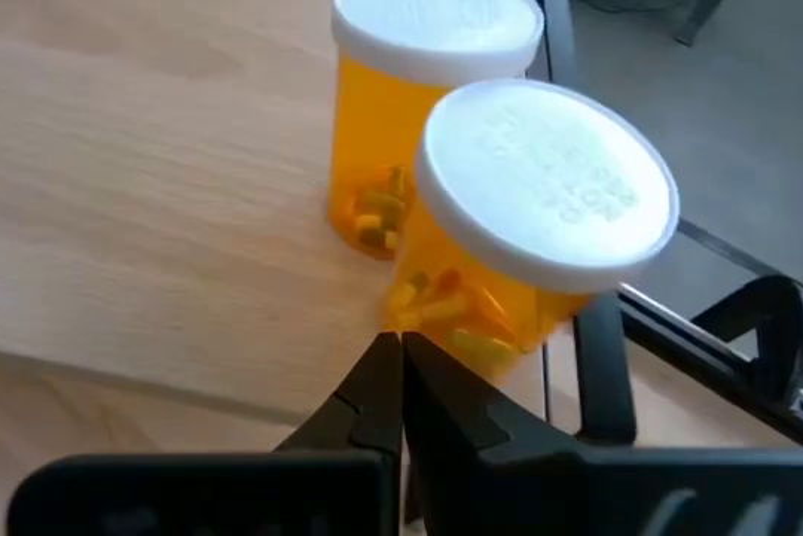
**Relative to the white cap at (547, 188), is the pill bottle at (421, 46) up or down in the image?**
up

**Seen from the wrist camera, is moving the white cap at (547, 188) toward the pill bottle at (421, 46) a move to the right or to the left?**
left

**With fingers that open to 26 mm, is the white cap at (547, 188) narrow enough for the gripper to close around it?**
no

